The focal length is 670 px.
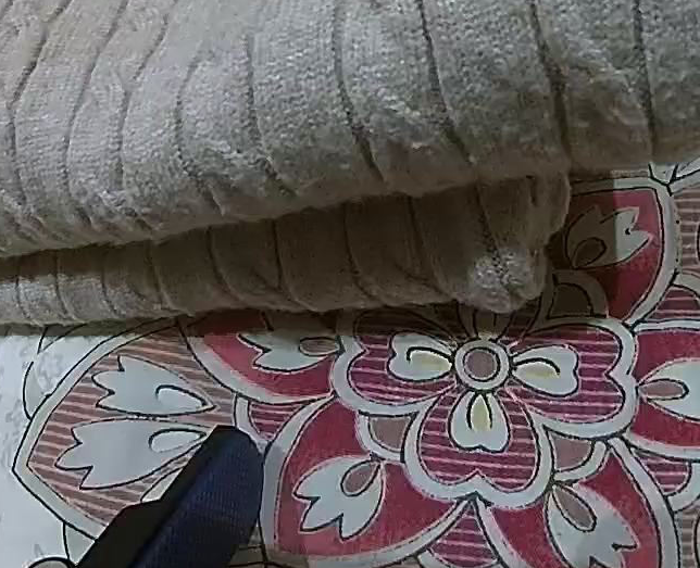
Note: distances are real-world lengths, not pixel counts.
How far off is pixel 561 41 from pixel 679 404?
0.206 ft

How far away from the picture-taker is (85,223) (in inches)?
4.22

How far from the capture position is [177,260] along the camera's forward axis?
118 millimetres

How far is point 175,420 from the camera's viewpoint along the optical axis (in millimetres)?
124

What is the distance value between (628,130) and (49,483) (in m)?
0.124

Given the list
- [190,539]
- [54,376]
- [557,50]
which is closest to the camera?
[557,50]

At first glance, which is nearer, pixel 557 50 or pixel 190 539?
pixel 557 50

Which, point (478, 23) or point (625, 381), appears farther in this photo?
point (625, 381)

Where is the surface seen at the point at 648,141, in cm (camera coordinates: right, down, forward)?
(3.6, -1.8, 7.5)

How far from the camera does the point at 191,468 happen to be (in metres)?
0.100

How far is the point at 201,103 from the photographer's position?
0.294ft

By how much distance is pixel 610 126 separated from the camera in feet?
0.244

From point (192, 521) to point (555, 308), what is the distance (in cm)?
6.9

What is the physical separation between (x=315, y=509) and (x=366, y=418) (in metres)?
0.018

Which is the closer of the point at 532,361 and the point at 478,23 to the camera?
the point at 478,23

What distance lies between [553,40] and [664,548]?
7.6cm

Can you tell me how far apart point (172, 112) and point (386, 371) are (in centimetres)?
5.6

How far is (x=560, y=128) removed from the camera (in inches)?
3.04

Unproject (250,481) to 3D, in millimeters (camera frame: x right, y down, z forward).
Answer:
(-18, 33, 109)

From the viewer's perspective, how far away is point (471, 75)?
7.5 centimetres

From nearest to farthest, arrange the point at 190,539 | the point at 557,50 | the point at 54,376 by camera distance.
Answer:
the point at 557,50 < the point at 190,539 < the point at 54,376

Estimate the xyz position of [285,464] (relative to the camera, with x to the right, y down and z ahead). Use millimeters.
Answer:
(-12, 31, 114)

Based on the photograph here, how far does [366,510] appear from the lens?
0.348ft
